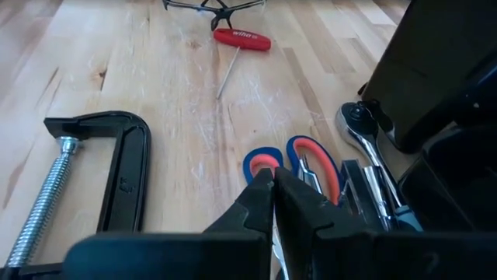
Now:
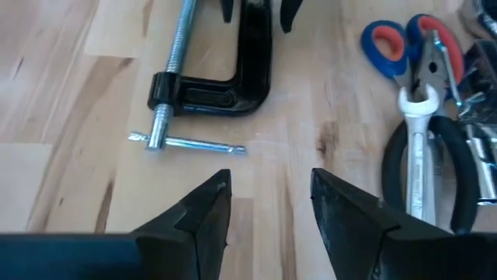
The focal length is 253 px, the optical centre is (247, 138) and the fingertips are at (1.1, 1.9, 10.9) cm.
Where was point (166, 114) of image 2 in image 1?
out of view
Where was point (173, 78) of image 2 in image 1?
[16, 271]
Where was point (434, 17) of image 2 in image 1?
[309, 137]
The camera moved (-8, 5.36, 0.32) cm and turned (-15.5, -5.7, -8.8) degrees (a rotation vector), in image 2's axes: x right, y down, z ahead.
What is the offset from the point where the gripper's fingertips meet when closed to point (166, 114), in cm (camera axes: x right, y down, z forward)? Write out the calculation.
Match in image 1: out of view, so can't triangulate
Depth by eye ≈ 16.2 cm
Right of the camera = (x − centre x) × depth ÷ focal length = (166 − 247) × 16.2 ÷ 253 = -5.2 cm
Down from the camera = (y − centre y) × depth ÷ focal length = (114 − 138) × 16.2 ÷ 253 = -1.5 cm
From the fingertips = (right, down, depth) − fingertips = (-5.2, -1.5, 16.2) − (1.1, 1.9, 10.9) = (-6.3, -3.4, 5.3) cm
Would the fingertips close on that exact spot? no
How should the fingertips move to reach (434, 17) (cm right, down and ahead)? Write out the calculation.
Match in image 1: (309, 137)
Lens distortion: small
Without the rotation = (309, 137) rotated by (15.5, 5.7, 8.8) degrees = (344, 78)
Disparity in x = 344 − 434 = -90 px
Pixels from centre = 344 − 247 = 97 px
Depth = (focal length × move right − pixels from centre × move ahead) ÷ disparity = (253 × (-8) − 97 × 0.32) ÷ (-90) = (-2024 − 31.04) ÷ (-90) = -2055.04 ÷ (-90) = 22.8 cm
Right of the camera ≈ 17.1 cm
Down from the camera ≈ -11.1 cm
From the fingertips = (right, down, depth) − fingertips = (17.1, -11.1, 22.8) − (1.1, 1.9, 10.9) = (16.0, -13.0, 11.9) cm
Would the fingertips close on that exact spot? no
